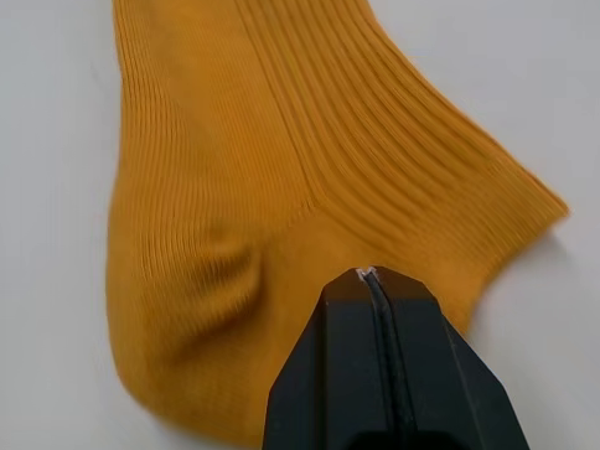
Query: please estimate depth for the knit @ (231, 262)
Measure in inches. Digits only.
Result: 3.8
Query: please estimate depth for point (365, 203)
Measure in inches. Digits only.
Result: 4.4
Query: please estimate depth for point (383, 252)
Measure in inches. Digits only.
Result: 4.2
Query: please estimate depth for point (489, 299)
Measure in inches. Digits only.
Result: 4.0
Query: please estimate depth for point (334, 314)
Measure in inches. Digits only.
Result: 2.8
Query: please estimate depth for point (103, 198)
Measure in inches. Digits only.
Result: 4.3
